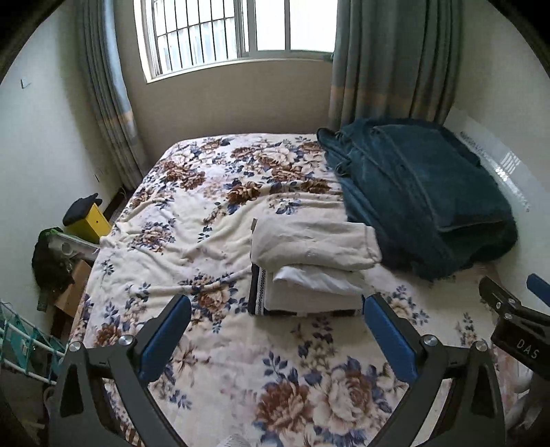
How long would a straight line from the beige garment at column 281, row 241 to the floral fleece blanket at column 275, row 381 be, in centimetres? approximately 34.4 centimetres
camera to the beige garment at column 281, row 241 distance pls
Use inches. approximately 17.9 inches
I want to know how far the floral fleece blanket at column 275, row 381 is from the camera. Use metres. approximately 0.410 metres
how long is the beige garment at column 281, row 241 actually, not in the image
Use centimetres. approximately 29.4 centimetres
